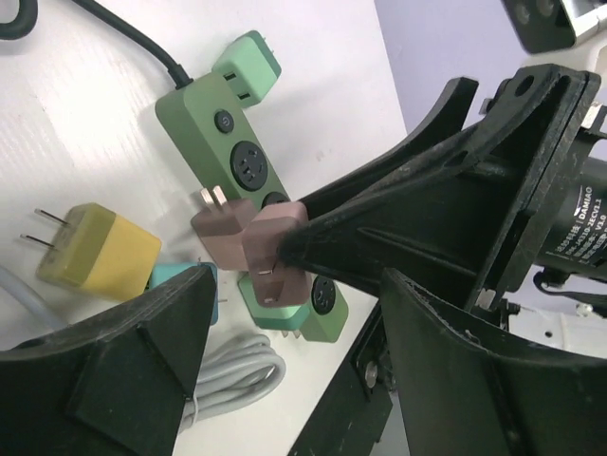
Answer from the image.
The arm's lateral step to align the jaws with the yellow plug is 97 millimetres to the left.
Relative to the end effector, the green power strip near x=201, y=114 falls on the left.
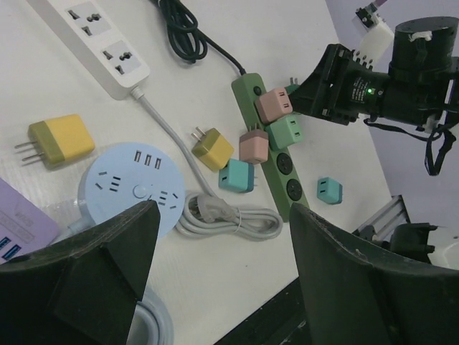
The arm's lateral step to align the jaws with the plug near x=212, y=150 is 24 millimetres to the left.
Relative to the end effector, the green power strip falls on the right.
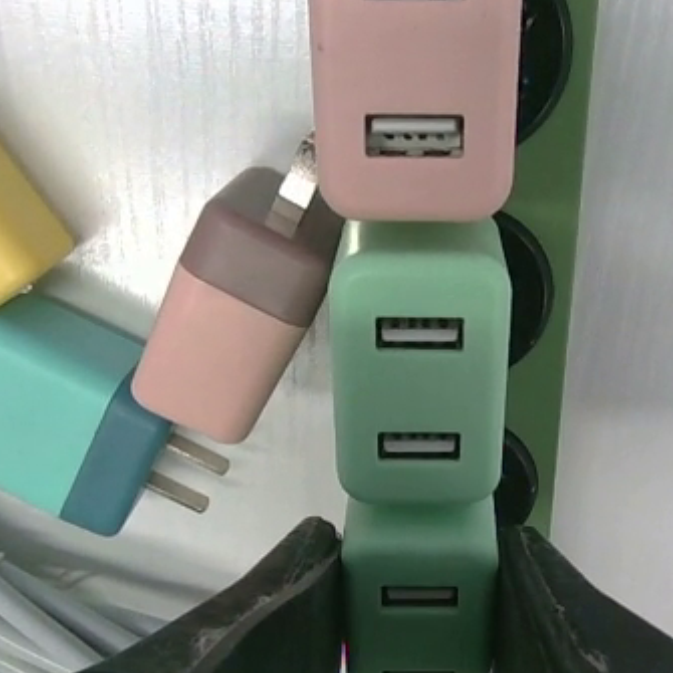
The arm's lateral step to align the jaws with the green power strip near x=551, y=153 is 25 millimetres to the right.
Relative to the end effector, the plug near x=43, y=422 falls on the left.
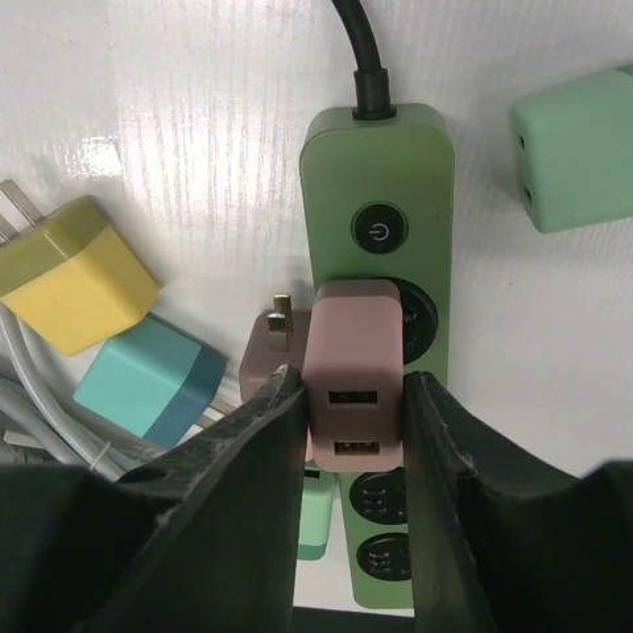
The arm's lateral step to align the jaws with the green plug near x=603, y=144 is 71 millimetres to the right.
